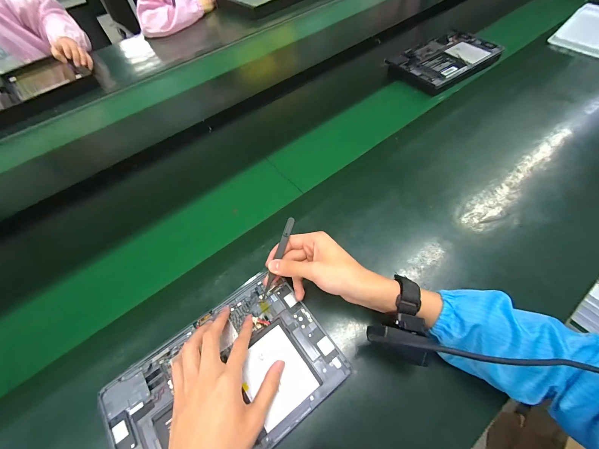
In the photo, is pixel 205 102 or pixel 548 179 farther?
pixel 205 102

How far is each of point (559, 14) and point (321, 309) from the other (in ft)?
3.79

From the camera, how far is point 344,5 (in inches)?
57.41

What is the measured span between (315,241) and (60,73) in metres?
1.20

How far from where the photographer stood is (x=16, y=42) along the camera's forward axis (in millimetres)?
814

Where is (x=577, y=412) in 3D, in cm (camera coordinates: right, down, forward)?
(24.7, 16.8, 22.9)

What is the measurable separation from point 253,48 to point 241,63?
0.12 metres

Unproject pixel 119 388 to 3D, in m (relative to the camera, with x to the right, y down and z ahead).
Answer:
(-0.214, 0.195, 0.306)

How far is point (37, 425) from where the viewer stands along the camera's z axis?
0.32 metres

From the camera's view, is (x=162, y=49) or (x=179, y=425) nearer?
(x=179, y=425)

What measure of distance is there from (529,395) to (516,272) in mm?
169

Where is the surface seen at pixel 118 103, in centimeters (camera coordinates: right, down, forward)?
(-72.8, -48.4, 103.4)

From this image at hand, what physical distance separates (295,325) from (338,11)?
70.53 inches

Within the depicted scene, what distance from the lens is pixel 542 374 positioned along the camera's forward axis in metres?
0.27

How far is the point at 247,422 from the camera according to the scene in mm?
247

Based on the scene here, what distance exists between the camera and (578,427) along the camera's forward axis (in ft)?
0.75

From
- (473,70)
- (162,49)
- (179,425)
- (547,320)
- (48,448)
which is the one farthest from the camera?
(162,49)

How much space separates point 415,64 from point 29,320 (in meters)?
0.93

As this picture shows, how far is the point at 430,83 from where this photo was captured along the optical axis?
1.938 ft

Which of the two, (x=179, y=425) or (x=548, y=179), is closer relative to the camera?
(x=179, y=425)

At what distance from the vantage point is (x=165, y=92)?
3.805 feet

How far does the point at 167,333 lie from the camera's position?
1.221 ft

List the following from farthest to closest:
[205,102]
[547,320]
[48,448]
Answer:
[205,102] > [48,448] > [547,320]
